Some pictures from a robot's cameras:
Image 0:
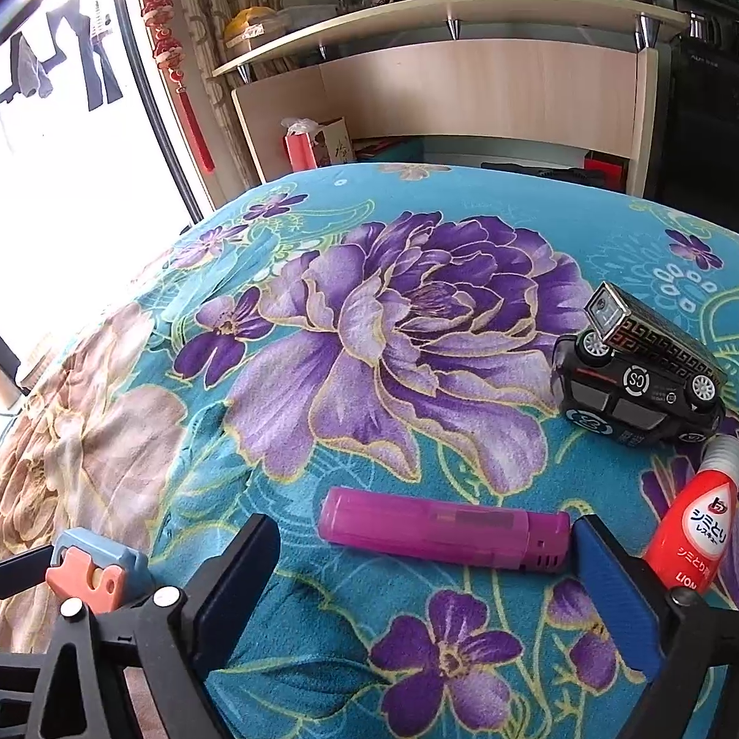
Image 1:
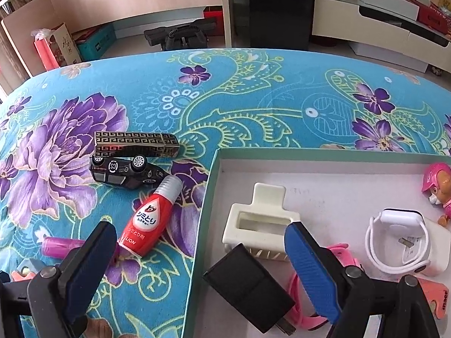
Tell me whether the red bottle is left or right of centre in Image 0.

right

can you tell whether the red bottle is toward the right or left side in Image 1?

left

